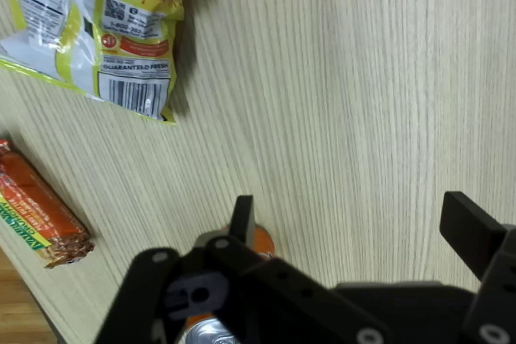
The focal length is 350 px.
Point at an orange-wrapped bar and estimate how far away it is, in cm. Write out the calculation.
Position in the image: (33, 203)
Edges: (4, 221), (47, 184)
Apparent size = sqrt((47 - 4)**2 + (221 - 184)**2) = 57 px
Real size ~ 4.6 cm
Depth = focal length * real size / apparent size = 350 * 4.6 / 57 = 28.2 cm
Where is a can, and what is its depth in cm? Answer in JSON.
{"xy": [263, 241], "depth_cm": 30.4}
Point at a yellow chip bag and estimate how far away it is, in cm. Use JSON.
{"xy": [132, 52], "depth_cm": 21.1}
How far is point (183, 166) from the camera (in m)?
0.293
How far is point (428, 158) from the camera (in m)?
0.281
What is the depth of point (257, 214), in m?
0.311
